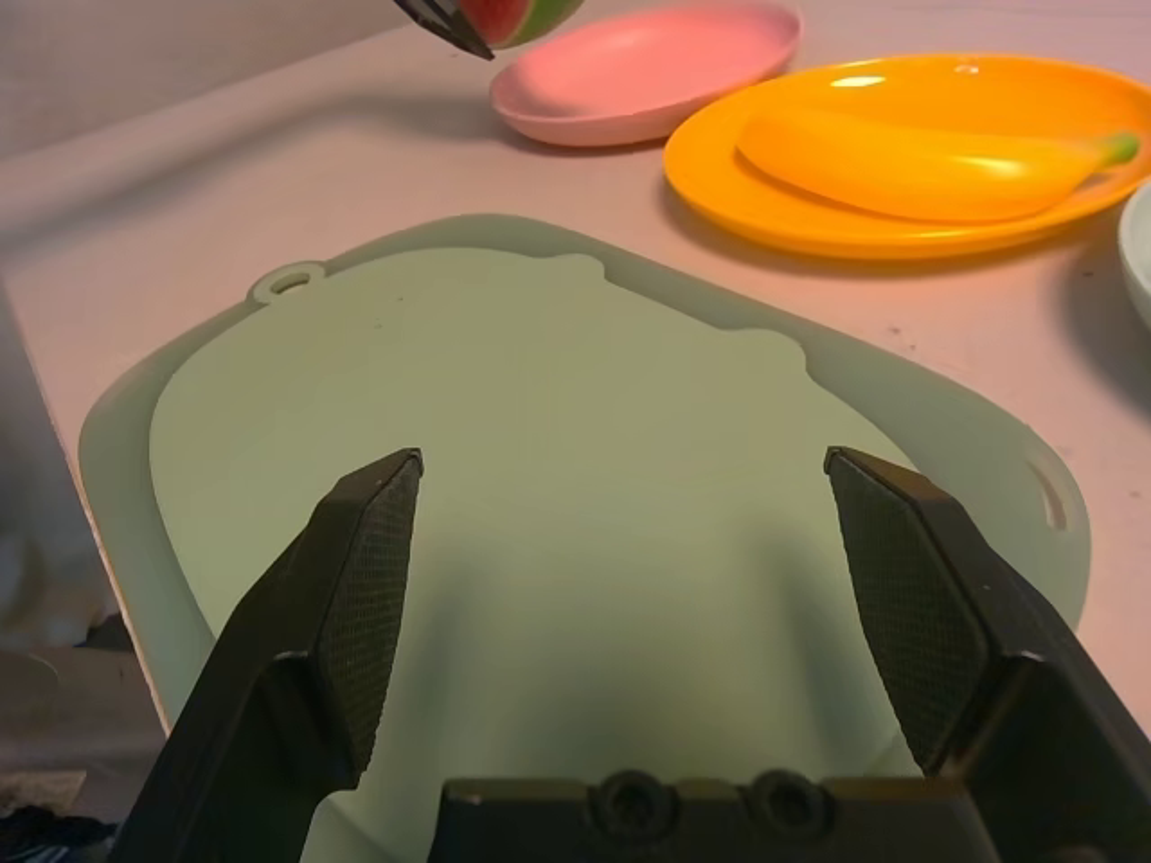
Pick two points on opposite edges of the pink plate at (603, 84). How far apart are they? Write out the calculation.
Real size ≈ 17.5 cm
Edges: (495, 109), (797, 42)
Size in the image = √((797 − 495)² + (109 − 42)²) = 309 px
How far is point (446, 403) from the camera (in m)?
0.244
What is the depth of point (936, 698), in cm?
8.7
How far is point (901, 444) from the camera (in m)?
0.199
